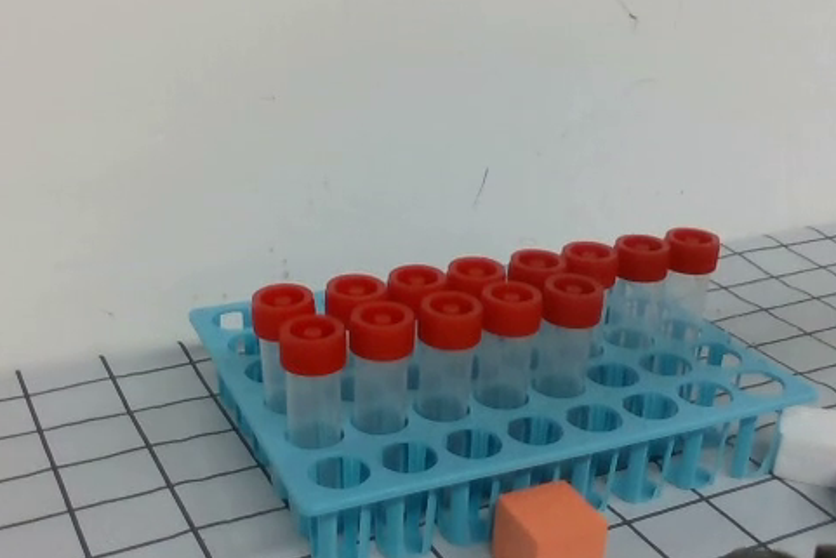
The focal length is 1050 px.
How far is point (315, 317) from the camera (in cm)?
44.2
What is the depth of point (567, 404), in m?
0.495
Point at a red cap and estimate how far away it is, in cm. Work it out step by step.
Pixel: (277, 303)
Edges: (252, 312), (313, 312)
Apparent size = 313 − 252 = 61 px
True size ≈ 2.6 cm
Depth = focal length × true size / apparent size = 1050 × 2.6 / 61 = 44.8 cm
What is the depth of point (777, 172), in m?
0.836
